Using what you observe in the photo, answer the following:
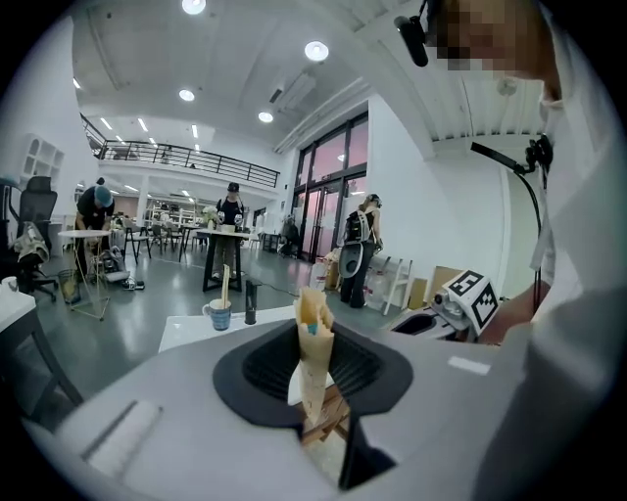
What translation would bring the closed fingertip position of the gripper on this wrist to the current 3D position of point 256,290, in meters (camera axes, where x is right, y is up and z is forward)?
(-0.203, -0.100, 0.402)

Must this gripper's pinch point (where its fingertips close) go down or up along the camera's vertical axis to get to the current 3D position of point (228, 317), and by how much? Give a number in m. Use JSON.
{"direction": "down", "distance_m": 0.185}

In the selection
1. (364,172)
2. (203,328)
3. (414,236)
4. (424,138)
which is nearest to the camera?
(203,328)

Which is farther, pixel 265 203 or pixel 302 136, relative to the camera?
pixel 265 203

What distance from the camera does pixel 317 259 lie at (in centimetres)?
258.8

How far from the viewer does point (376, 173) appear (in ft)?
8.612

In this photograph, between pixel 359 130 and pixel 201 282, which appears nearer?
pixel 201 282

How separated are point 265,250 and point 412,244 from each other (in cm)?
525.3

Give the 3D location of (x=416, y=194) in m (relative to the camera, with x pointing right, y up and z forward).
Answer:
(1.758, 0.889, 2.037)

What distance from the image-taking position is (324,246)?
167.16 inches

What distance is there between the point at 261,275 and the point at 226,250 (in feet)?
2.694

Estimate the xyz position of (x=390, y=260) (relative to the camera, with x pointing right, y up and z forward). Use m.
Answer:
(1.149, -0.178, 1.947)

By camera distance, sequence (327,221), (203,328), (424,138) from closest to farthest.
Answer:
(203,328) → (424,138) → (327,221)

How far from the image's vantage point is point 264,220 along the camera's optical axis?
652.1cm

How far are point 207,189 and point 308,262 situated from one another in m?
5.035

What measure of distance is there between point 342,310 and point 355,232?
1.013 meters

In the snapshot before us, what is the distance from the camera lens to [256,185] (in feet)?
18.760

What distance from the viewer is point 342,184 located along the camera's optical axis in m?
3.686

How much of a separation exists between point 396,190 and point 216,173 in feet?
19.391

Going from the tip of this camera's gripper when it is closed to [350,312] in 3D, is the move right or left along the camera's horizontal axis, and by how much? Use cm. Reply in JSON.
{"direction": "right", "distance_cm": 50.5}

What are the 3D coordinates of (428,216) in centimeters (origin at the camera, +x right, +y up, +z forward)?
(184.0, 48.9, 190.3)

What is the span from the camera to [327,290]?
245.0 centimetres

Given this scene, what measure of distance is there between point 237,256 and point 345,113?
4.636 m

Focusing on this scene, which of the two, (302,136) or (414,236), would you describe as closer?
(414,236)

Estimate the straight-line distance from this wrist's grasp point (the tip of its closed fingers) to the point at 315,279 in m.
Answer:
2.336

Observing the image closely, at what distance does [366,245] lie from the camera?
173.2 centimetres

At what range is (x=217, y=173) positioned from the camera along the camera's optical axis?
4.768m
